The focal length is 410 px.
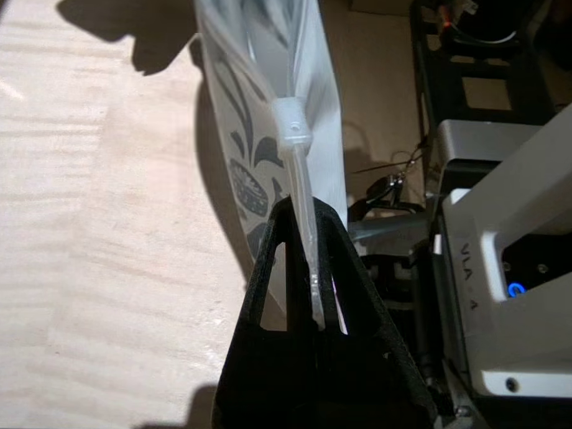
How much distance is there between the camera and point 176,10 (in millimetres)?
272

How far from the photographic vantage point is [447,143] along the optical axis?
1.446 ft

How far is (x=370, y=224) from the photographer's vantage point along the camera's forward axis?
31.80 inches

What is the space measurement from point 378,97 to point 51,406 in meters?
1.26

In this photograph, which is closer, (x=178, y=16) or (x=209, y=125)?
(x=209, y=125)

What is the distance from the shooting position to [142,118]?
0.756ft

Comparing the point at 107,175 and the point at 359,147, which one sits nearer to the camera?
the point at 107,175

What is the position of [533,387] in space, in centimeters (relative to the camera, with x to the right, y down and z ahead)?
(20.6, 14.4, 34.3)

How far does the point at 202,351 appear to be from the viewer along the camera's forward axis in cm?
18.2

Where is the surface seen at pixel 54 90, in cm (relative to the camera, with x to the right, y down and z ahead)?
(-13.4, -7.2, 22.9)

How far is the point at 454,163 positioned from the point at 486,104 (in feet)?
0.34

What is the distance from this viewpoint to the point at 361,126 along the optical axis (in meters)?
1.22

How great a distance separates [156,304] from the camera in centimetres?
18.8

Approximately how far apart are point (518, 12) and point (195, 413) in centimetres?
52.4

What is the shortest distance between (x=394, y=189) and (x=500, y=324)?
0.26 metres

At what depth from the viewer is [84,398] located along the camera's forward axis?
166mm

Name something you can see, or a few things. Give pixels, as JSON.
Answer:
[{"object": "zip slider", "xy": [293, 123]}]

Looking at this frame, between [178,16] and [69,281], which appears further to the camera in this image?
[178,16]
